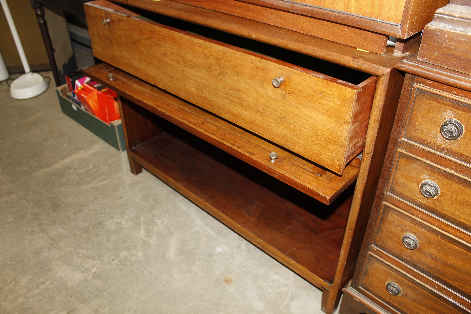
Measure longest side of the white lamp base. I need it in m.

about 0.2 m

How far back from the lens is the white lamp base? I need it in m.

about 3.1 m

